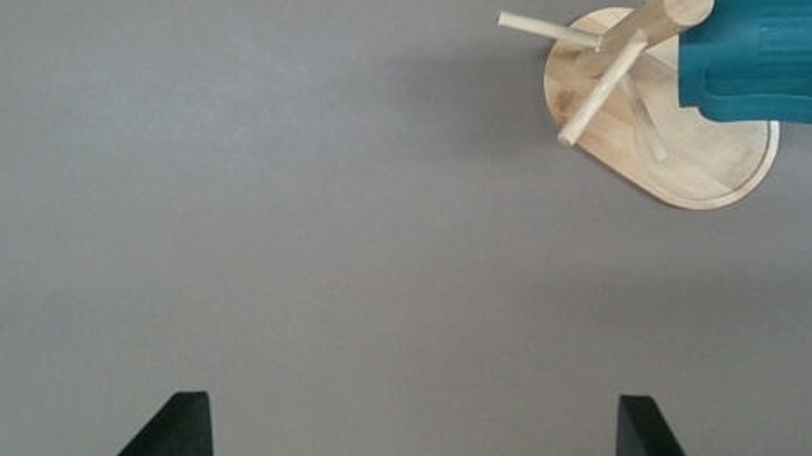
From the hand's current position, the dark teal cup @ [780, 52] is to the right.
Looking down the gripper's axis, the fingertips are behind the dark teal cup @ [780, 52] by 200mm.
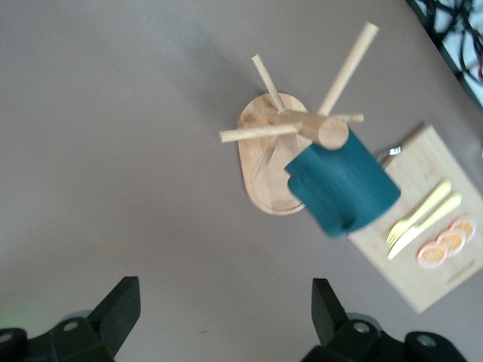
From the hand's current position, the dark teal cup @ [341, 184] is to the right.
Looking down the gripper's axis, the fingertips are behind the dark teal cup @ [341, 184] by 107mm.
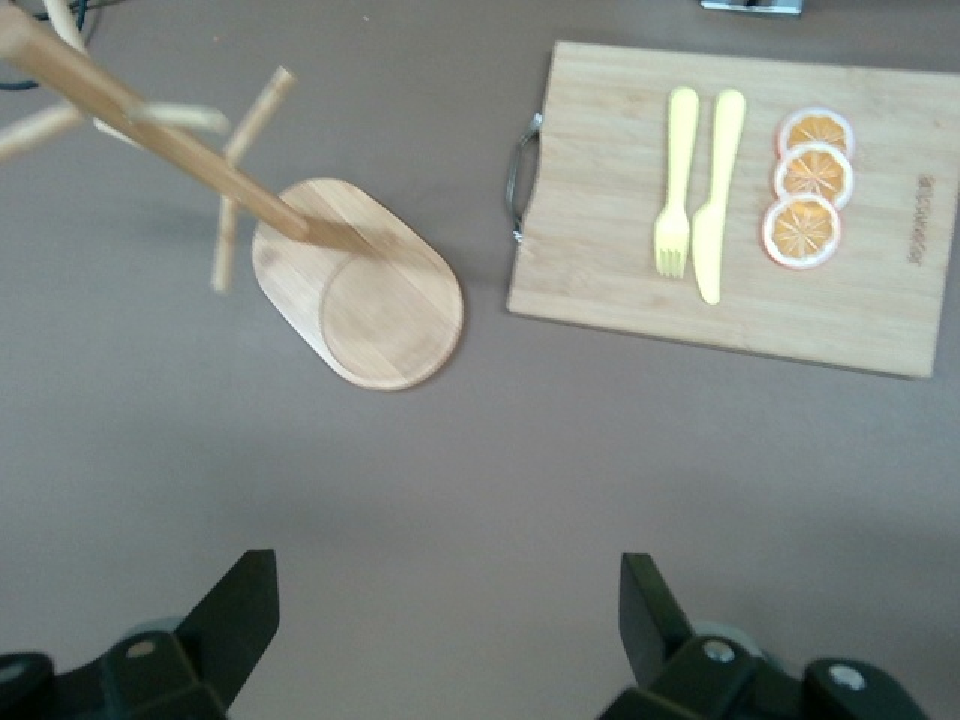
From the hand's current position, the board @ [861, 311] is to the right.
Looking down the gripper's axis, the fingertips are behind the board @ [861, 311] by 290mm.
